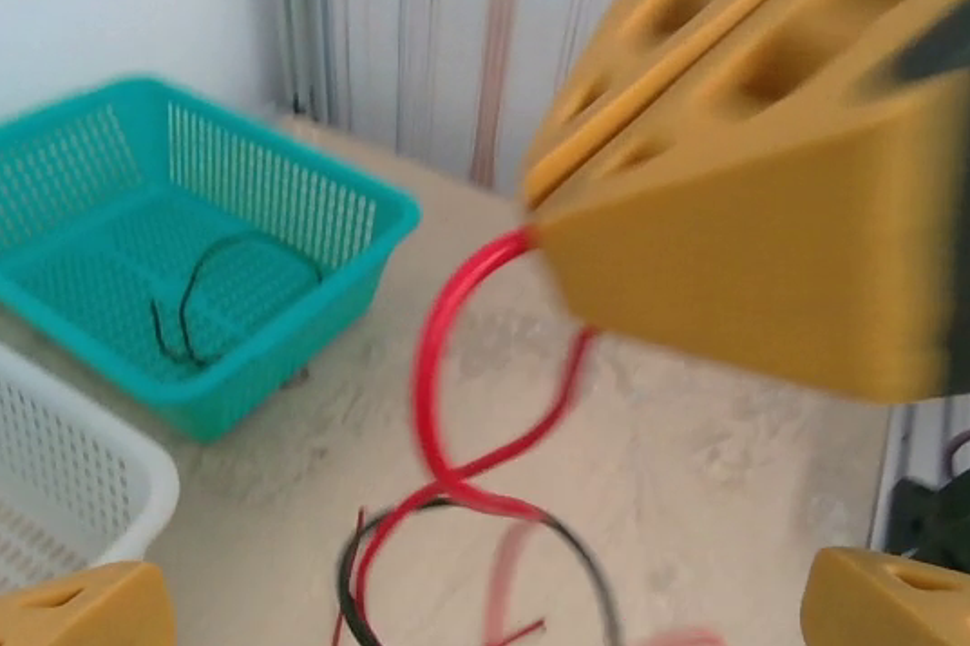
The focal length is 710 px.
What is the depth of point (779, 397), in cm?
59.8
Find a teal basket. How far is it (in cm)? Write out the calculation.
Position in the image: (85, 209)
Edges: (13, 120), (332, 339)
Size in pixels = sqrt((332 - 13)**2 + (339 - 120)**2) = 387 px
Actual size ~ 33.5 cm
Depth = focal length * actual size / size in pixels = 710 * 33.5 / 387 = 61.5 cm
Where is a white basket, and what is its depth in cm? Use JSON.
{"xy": [29, 485], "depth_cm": 45.1}
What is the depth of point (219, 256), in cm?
64.8
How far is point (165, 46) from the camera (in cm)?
74.9
